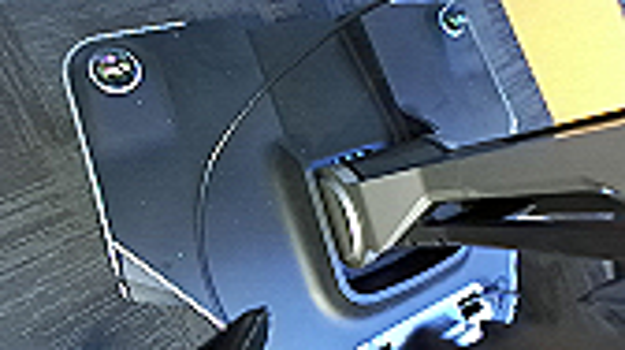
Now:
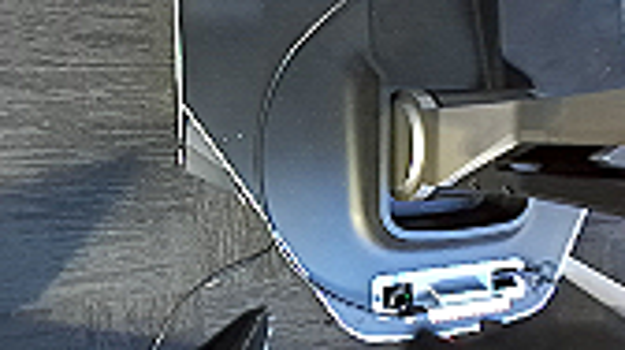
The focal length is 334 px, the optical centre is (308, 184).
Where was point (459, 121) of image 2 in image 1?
[378, 191]
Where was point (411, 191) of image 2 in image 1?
[360, 258]
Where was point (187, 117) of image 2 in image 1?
[120, 251]
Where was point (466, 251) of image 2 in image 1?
[429, 292]
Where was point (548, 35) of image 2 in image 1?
[430, 82]
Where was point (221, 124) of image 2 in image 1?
[158, 249]
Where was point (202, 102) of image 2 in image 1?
[133, 233]
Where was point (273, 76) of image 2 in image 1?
[199, 186]
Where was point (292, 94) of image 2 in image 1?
[222, 198]
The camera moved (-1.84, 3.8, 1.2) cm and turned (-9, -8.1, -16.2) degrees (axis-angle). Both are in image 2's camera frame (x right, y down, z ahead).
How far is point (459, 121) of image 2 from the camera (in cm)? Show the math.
In image 1: (378, 191)
Lens distortion: small
With the camera's turn undone = (378, 191) rotated by (9, 8.1, 16.2) degrees = (432, 165)
Disparity in y = 165 − 121 = 44 px
Pixels from centre = 165 − 184 = -19 px
Depth = (focal length × move down − pixels from centre × move ahead) / disparity = (334 × 3.8 − (-19) × 1.2) / 44 = (1269.2 − (-22.8)) / 44 = 1292 / 44 = 29.4 cm
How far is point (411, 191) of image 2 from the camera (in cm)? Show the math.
In image 1: (360, 258)
Lens distortion: small
With the camera's turn undone = (360, 258) rotated by (9, 8.1, 16.2) degrees = (391, 224)
Disparity in y = 224 − 191 = 33 px
Pixels from centre = 224 − 184 = 40 px
Depth = (focal length × move down − pixels from centre × move ahead) / disparity = (334 × 3.8 − 40 × 1.2) / 33 = (1269.2 − 48) / 33 = 1221.2 / 33 = 37.0 cm
